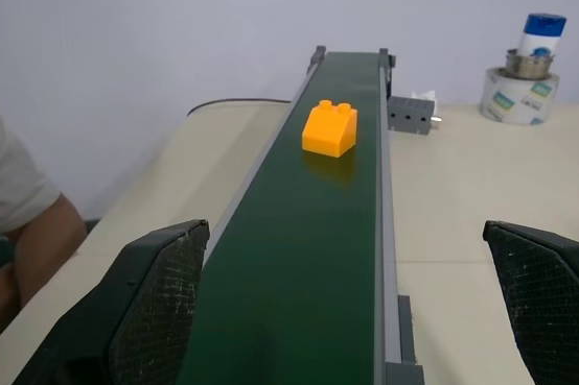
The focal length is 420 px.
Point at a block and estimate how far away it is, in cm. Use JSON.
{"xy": [328, 135], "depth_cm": 28.0}
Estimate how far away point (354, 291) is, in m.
0.17
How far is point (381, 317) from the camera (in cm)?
15.8
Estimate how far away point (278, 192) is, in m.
0.24
